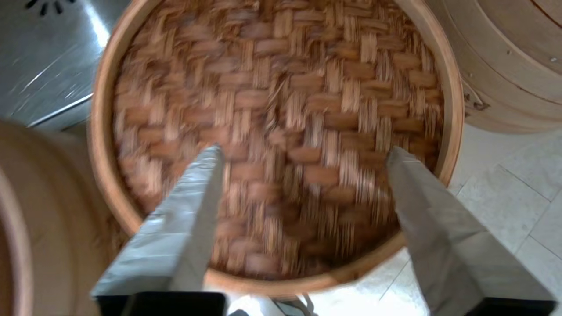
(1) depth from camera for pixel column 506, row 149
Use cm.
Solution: Its depth is about 35.3 centimetres.
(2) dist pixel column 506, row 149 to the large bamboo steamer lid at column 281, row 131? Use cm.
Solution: 31.9 centimetres or so.
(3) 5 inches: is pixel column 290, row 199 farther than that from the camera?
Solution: Yes.
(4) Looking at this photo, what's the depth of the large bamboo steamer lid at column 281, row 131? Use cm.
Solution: Roughly 20.5 centimetres from the viewpoint.
